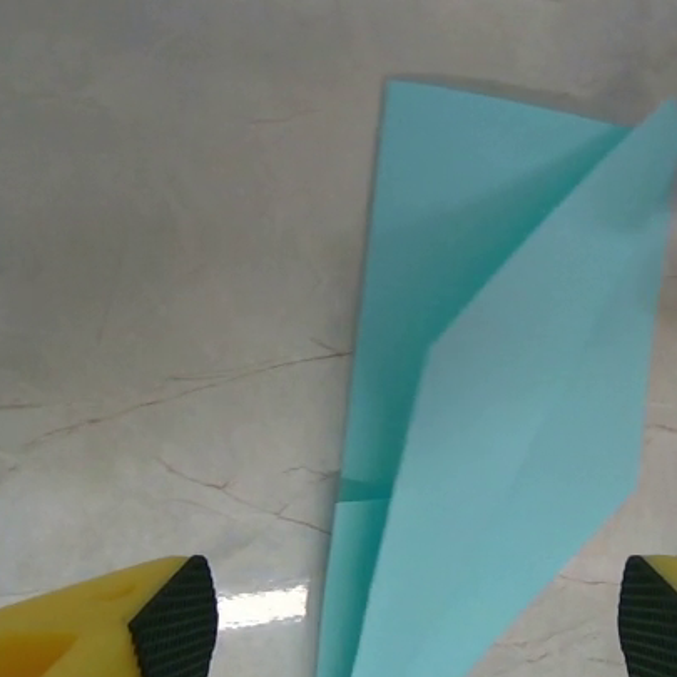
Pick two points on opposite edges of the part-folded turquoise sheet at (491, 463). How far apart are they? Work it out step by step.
Actual span: about 15.4 cm
Edge pixels: (466, 674), (535, 108)
Span in the image = sqrt((535 - 466)^2 + (674 - 108)^2) = 570 px
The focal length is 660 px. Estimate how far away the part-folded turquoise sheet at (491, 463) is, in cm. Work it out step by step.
Distance from the camera = focal length * actual span / span in the image = 660 * 15.4 / 570 = 17.8 cm
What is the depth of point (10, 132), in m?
0.121
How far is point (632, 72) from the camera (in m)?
0.183
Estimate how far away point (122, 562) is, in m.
0.138
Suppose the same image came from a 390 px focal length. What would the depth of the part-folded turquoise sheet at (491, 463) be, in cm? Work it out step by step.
Distance from the camera = focal length * actual span / span in the image = 390 * 15.4 / 570 = 10.5 cm
